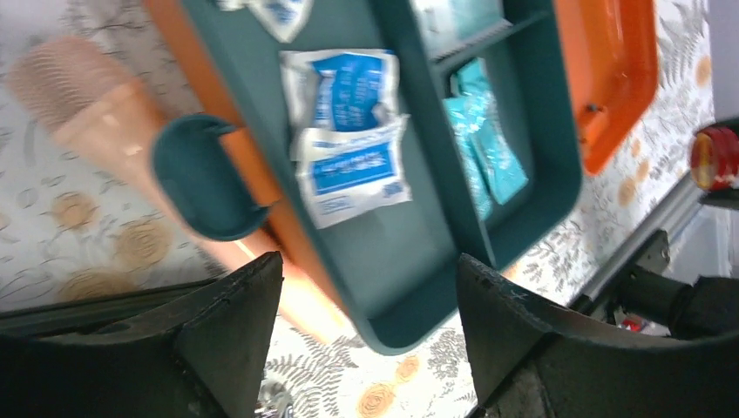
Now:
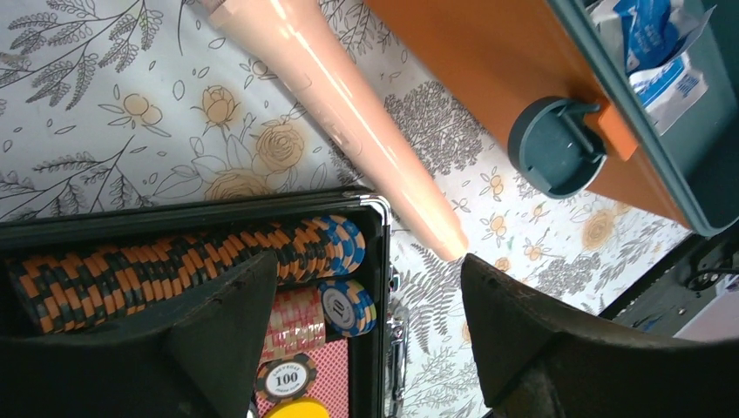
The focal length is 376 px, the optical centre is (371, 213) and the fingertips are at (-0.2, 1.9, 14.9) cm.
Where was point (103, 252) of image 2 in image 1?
out of view
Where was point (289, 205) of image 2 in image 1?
[155, 302]
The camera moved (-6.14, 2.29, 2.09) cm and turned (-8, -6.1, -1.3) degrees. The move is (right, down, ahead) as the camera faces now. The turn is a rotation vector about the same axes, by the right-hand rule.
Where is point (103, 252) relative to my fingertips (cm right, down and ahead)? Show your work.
Match in image 1: out of view, so can't triangulate
Depth ≈ 17.1 cm
Right of the camera ≈ -12.4 cm
Down from the camera ≈ 1.8 cm
Offset = (right, down, depth) - fingertips = (-12.4, 1.8, 17.1) - (-0.2, 1.9, 14.9) = (-12.2, -0.1, 2.2) cm
Between the fingers? no
